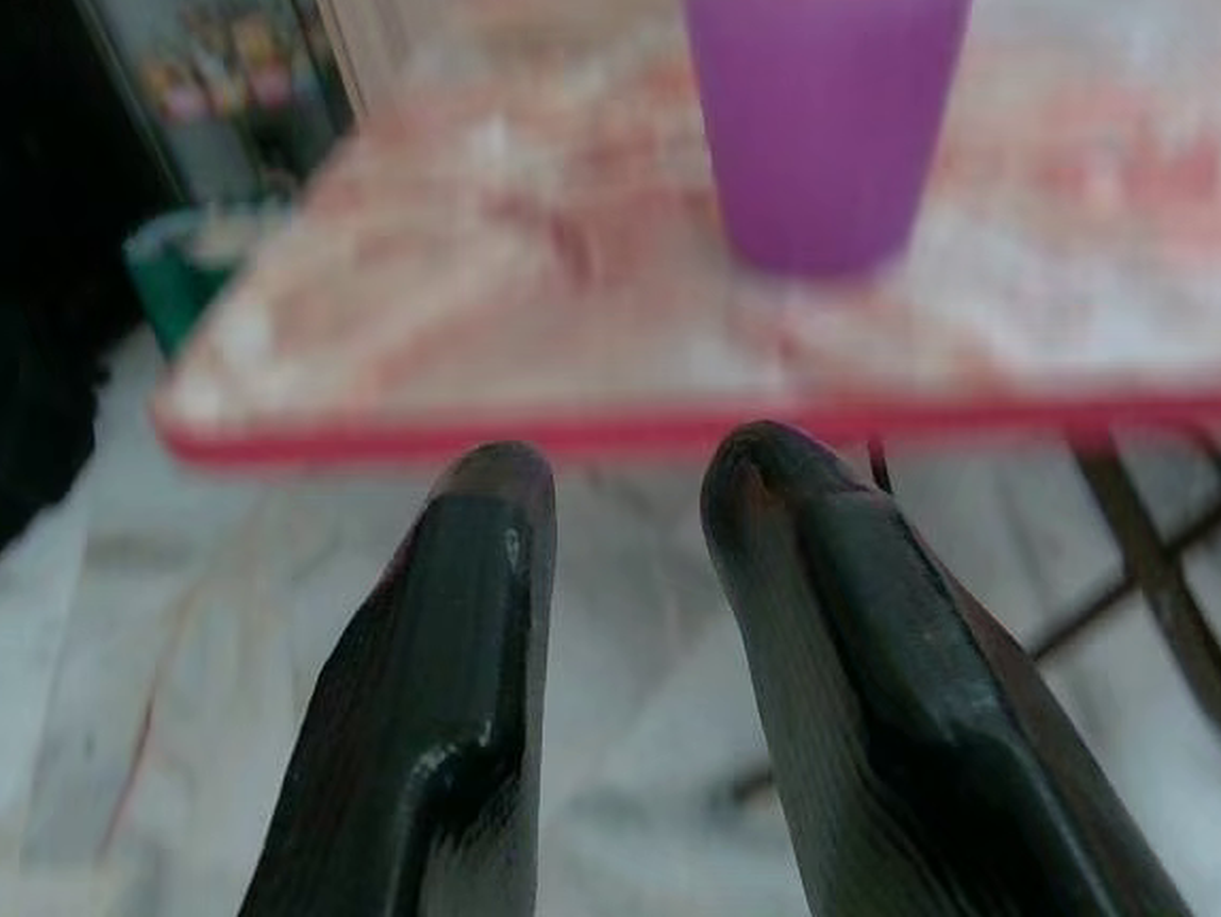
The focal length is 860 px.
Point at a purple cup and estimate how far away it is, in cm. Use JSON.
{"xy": [834, 96], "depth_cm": 21.8}
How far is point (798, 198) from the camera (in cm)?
23.7
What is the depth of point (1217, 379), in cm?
20.7
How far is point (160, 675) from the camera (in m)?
1.101
